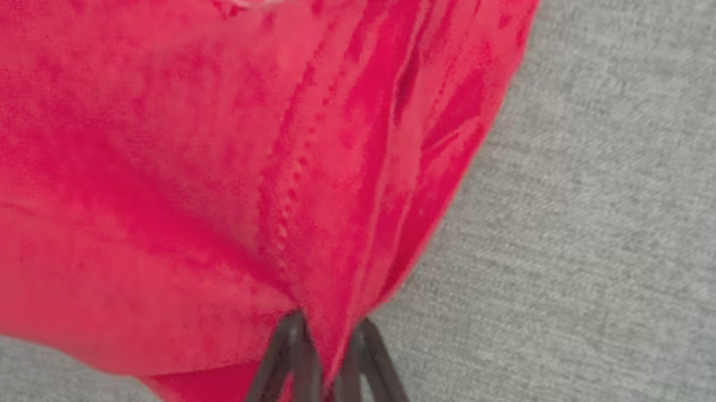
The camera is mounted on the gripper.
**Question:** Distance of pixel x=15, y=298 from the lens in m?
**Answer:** About 0.144 m.

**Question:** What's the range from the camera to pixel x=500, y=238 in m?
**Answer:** About 0.148 m.

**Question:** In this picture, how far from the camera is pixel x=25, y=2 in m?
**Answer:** About 0.153 m.

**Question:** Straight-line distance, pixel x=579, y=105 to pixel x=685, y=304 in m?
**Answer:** About 0.048 m.

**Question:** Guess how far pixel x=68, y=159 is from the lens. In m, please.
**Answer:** About 0.147 m.

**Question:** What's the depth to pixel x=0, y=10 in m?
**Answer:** About 0.153 m.

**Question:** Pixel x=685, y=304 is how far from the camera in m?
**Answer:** About 0.144 m.

